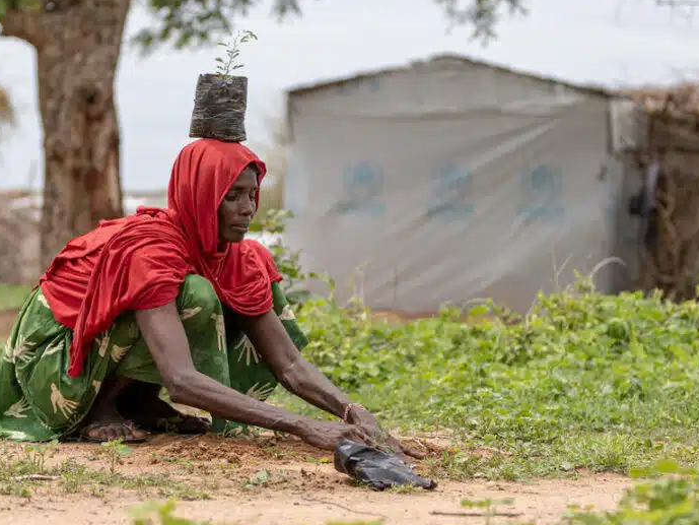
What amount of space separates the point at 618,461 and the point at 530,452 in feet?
1.72

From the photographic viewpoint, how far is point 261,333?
947 cm

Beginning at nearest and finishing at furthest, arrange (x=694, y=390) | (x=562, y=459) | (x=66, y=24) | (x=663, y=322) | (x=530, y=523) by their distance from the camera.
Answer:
1. (x=530, y=523)
2. (x=562, y=459)
3. (x=694, y=390)
4. (x=663, y=322)
5. (x=66, y=24)

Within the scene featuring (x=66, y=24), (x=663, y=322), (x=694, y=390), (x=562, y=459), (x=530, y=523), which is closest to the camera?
(x=530, y=523)

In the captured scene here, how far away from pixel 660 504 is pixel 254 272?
3.98m

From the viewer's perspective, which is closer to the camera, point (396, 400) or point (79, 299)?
point (79, 299)

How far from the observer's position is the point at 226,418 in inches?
325

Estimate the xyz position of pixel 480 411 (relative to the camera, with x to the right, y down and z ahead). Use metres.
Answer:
(0.57, 0.65, 10.75)

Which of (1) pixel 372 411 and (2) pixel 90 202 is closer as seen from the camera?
(1) pixel 372 411

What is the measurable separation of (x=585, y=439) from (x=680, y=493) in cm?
359

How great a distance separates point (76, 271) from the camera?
9.43 meters

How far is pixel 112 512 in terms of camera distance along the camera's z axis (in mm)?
6860

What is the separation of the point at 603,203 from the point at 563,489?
54.3ft

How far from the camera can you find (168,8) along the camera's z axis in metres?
27.8

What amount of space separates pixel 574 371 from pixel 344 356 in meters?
1.59

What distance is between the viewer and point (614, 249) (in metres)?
24.3

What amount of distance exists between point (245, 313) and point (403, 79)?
56.7 ft

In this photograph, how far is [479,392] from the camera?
1135 centimetres

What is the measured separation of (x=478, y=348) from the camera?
1443 cm

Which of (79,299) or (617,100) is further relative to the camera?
(617,100)

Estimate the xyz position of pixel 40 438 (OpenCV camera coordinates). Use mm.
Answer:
(-1200, 681, 9577)

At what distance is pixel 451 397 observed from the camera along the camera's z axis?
11762 millimetres

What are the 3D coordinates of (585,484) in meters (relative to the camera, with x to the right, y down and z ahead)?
(0.76, 0.72, 7.97)
